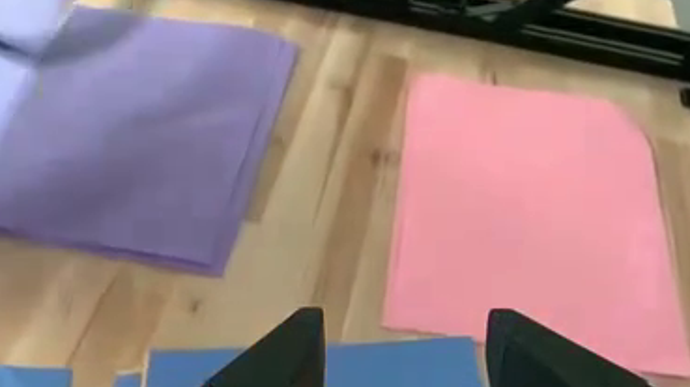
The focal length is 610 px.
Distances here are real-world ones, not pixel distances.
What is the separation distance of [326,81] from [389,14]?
134 millimetres

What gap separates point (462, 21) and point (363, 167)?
0.247 meters

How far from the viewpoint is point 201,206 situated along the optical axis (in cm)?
50.9

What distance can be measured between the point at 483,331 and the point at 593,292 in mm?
104

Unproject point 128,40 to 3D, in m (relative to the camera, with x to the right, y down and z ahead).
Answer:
(-0.228, -0.161, 0.647)

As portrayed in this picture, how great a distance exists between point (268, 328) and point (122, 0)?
0.446 m

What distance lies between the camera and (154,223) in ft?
1.619

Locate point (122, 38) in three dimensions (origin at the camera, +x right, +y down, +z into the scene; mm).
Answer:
(-235, -163, 649)

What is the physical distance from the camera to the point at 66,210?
0.495 metres

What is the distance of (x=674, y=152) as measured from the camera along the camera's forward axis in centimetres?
60.2

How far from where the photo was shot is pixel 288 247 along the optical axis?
48.9 centimetres

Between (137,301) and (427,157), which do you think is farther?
(427,157)

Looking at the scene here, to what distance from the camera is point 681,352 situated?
1.484 ft

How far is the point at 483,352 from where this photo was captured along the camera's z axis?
1.444 ft

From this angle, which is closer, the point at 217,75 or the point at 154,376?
the point at 154,376

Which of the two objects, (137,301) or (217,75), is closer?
(137,301)

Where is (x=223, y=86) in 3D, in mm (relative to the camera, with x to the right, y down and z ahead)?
(-121, -105, 611)

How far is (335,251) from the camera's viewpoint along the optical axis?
19.29 inches

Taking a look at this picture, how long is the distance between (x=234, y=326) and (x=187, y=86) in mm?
273

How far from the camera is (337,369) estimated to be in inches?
16.56

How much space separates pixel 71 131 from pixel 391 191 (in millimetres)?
295
